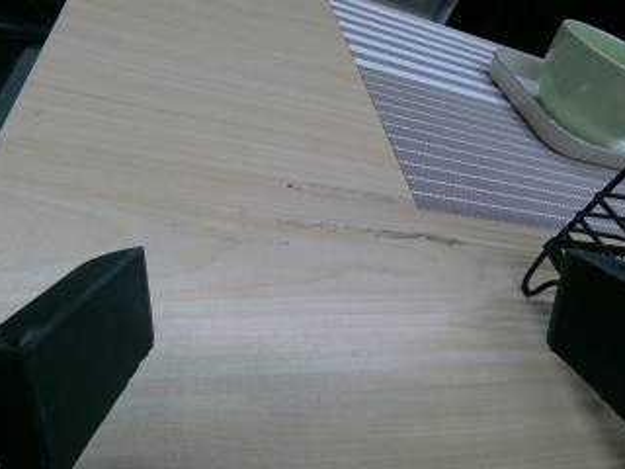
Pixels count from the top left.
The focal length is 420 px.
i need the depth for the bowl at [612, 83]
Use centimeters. 32.0 cm
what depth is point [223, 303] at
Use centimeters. 15.1 cm
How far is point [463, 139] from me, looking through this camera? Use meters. 0.301 m
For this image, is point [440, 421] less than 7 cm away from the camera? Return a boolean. False
